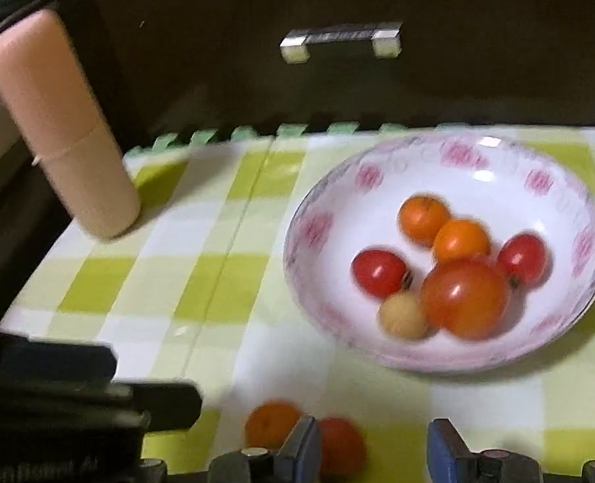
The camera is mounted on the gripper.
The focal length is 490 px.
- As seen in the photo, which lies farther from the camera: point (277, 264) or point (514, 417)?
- point (277, 264)
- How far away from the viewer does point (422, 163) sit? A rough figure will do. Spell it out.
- three hundred twenty-two millimetres
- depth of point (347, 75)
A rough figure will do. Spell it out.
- three hundred seventy-nine millimetres
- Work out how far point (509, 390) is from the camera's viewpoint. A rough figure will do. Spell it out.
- two hundred sixteen millimetres
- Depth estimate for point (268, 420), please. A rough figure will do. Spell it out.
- two hundred sixteen millimetres
